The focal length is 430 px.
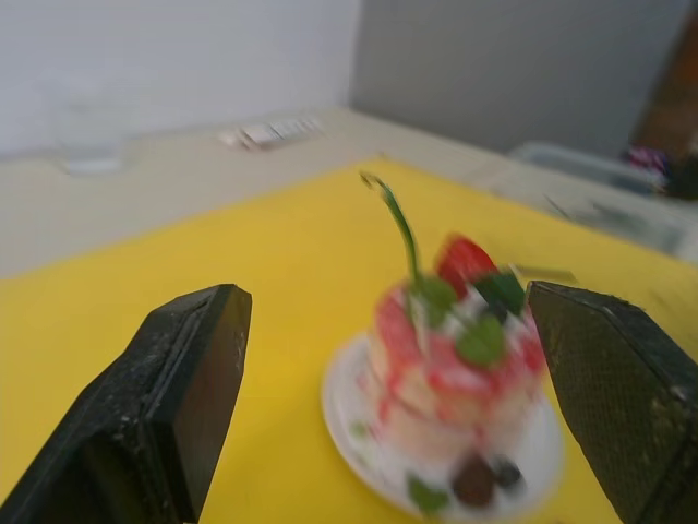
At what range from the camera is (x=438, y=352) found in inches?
6.63

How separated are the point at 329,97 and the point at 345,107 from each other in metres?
0.070

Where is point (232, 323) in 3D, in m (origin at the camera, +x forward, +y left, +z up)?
(0.086, 0.024, -0.013)

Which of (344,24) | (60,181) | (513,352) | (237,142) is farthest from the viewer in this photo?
(344,24)

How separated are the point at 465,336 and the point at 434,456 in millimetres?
57

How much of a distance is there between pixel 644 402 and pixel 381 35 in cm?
93.2

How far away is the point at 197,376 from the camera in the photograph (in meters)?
0.064

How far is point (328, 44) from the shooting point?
87.4cm

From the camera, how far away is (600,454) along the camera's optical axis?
7.2cm

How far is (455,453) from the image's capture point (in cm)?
17.9

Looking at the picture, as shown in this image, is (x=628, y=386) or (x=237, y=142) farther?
(x=237, y=142)

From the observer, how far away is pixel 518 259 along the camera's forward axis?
38.4 centimetres

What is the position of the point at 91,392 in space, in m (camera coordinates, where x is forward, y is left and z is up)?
(0.059, 0.037, -0.019)

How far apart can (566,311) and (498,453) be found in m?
0.134

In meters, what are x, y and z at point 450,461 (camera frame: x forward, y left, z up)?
(0.181, -0.042, -0.086)

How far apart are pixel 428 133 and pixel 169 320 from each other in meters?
0.759

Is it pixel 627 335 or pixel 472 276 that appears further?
pixel 472 276

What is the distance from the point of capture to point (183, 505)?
0.205 feet

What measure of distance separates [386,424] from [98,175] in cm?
47.2

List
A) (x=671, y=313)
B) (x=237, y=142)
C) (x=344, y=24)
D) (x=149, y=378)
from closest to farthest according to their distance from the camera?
(x=149, y=378)
(x=671, y=313)
(x=237, y=142)
(x=344, y=24)

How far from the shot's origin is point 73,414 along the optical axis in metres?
0.057

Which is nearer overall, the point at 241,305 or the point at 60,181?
the point at 241,305

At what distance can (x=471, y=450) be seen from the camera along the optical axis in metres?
0.179
